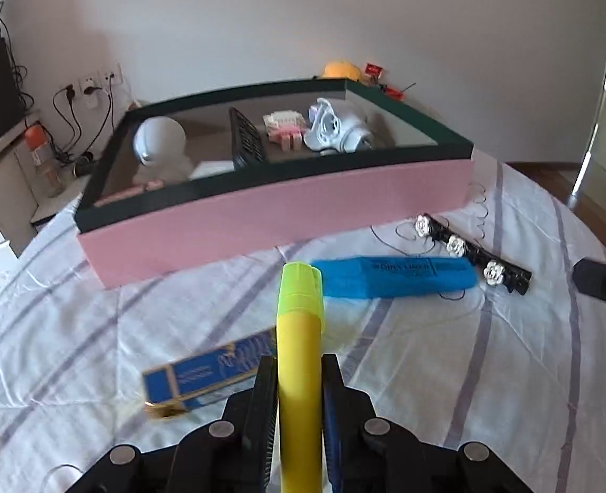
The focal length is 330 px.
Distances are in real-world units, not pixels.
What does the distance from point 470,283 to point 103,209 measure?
0.723 feet

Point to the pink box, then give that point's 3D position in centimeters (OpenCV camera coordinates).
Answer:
[276, 208], at (-1.6, -2.3, 19.9)

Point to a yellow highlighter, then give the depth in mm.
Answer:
(298, 357), 97 mm

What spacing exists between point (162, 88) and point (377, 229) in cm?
119.3

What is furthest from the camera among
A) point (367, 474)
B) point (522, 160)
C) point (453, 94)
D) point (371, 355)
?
point (522, 160)

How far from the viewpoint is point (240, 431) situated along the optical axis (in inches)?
2.71

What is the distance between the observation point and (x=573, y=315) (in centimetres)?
15.9

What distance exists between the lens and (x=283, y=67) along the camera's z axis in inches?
46.71

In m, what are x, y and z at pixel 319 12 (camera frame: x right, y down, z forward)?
(0.071, -0.955, 1.075)

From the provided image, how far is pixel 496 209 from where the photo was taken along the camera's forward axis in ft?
0.828

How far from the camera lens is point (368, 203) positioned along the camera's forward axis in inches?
8.65

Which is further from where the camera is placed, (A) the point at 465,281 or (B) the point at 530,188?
(B) the point at 530,188

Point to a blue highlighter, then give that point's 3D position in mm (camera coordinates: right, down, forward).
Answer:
[395,277], at (51, 17, 176)

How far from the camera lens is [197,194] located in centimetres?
17.7

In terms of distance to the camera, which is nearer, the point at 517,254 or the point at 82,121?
the point at 517,254

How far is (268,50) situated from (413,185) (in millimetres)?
1181

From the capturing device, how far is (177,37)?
97.3cm

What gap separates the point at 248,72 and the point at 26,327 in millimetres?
1246

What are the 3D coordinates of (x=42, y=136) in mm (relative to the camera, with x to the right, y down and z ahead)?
(-828, -385, 760)

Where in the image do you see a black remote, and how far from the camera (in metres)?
[247,142], 0.267 metres

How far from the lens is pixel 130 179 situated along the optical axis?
27.0cm
